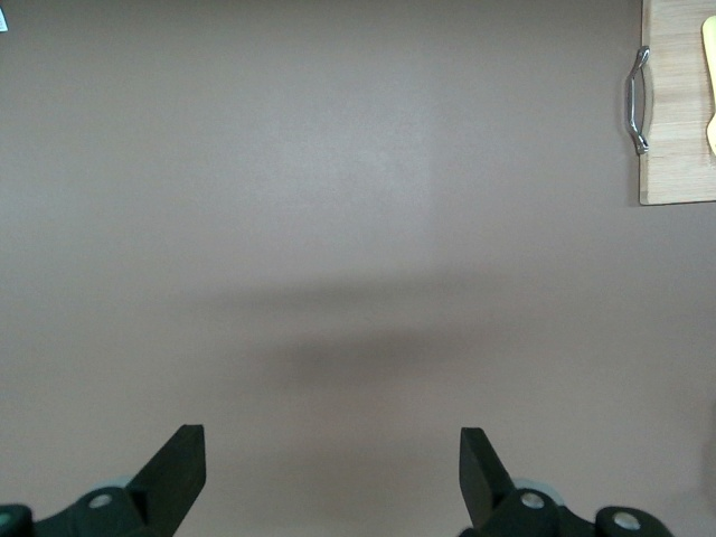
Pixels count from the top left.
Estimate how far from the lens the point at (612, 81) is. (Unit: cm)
49.9 cm
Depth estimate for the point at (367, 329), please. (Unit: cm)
53.5 cm
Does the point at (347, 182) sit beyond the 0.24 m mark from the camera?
yes
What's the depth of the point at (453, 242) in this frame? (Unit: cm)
52.2 cm
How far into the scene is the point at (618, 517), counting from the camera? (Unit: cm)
9.6 cm
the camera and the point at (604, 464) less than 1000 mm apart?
yes
